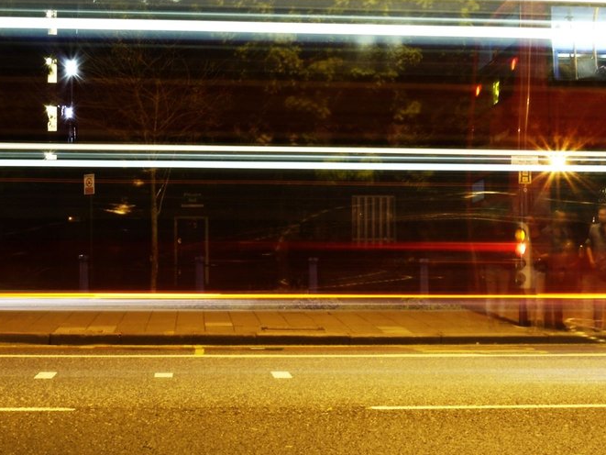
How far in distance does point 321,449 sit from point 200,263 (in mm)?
10935

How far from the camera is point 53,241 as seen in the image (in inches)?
644

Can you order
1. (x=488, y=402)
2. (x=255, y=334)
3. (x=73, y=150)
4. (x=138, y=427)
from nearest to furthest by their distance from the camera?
1. (x=138, y=427)
2. (x=488, y=402)
3. (x=255, y=334)
4. (x=73, y=150)

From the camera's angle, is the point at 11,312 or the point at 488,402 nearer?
the point at 488,402

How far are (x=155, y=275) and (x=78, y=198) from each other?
2.66 m

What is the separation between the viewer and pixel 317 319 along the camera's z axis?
45.9 ft

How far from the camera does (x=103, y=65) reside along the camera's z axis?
17962mm

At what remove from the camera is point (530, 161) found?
522 inches

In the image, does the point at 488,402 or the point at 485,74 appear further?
the point at 485,74

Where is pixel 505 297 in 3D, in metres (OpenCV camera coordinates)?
(3.67, 1.27, 14.62)

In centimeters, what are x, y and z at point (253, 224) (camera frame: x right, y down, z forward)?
(-94, -6, 1514)

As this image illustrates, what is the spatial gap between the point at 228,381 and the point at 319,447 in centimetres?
290

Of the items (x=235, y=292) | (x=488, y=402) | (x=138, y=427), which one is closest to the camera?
(x=138, y=427)

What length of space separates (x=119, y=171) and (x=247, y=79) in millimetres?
3264

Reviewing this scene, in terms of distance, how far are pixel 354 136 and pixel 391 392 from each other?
27.7ft

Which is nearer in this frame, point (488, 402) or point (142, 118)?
point (488, 402)

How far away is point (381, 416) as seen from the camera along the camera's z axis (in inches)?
279

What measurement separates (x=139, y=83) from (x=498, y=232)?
27.8 feet

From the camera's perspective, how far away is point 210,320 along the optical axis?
531 inches

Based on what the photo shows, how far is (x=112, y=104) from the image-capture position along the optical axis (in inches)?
707

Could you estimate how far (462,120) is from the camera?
51.7ft

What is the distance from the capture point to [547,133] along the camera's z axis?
1369cm

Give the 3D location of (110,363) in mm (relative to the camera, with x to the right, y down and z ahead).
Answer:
(-2384, 1686, 9884)
